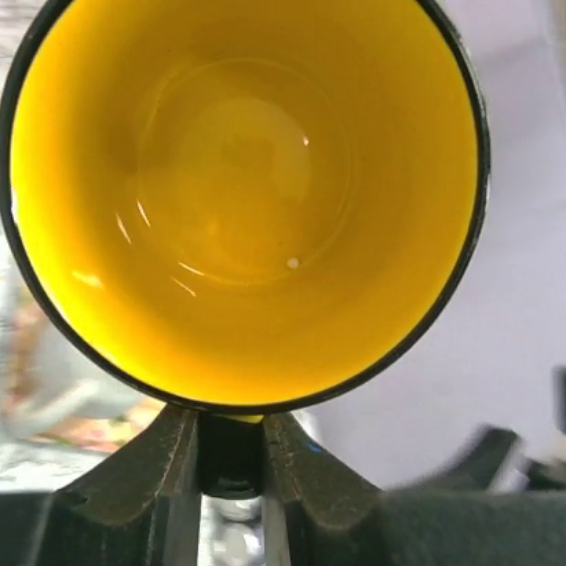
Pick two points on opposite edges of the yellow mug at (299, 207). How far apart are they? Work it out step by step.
Actual size ≈ 9.0 cm
Endpoints: (0, 207), (484, 207)
Size in pixels = 484 - 0 = 484 px
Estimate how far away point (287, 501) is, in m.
0.074
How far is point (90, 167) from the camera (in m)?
0.129
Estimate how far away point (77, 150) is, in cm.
12.2
